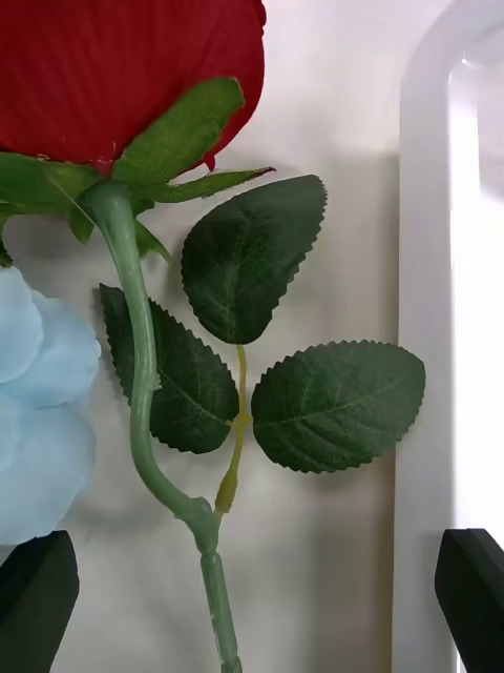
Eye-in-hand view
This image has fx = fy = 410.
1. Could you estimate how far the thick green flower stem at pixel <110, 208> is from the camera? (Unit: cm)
9.2
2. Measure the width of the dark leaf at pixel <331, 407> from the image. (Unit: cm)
3.2
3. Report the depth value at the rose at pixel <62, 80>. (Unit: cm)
7.0
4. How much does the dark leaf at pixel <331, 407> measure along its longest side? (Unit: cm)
4.5
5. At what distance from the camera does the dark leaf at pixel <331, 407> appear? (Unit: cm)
10.4
